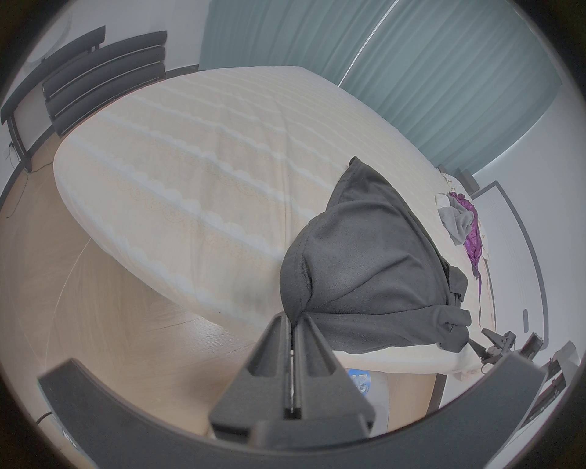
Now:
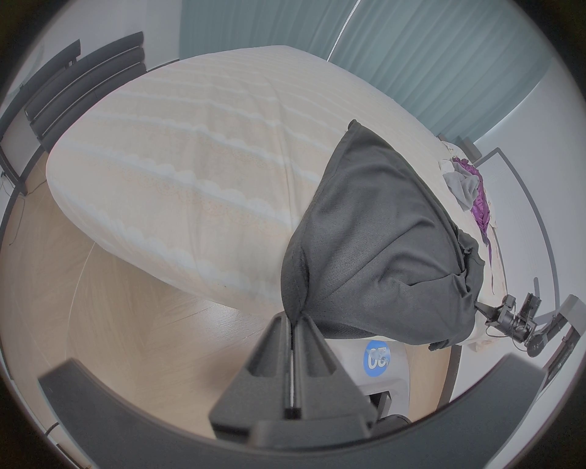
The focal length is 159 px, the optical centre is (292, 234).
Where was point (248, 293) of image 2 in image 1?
[239, 320]
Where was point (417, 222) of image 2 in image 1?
[406, 257]
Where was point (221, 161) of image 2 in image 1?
[226, 194]
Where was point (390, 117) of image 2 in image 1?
[392, 150]
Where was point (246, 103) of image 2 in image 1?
[256, 131]
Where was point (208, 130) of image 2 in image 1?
[217, 158]
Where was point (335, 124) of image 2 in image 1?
[338, 160]
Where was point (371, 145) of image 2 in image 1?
[370, 181]
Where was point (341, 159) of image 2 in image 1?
[338, 198]
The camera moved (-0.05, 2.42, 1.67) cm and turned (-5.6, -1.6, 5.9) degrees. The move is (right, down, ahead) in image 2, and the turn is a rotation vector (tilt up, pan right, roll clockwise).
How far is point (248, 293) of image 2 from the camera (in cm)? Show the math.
In image 1: (239, 320)
Lens distortion: too large to triangulate
Estimated depth ≈ 13.8 cm
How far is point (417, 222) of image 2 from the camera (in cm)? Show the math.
In image 1: (406, 257)
Lens distortion: too large to triangulate
Estimated depth ≈ 22.6 cm
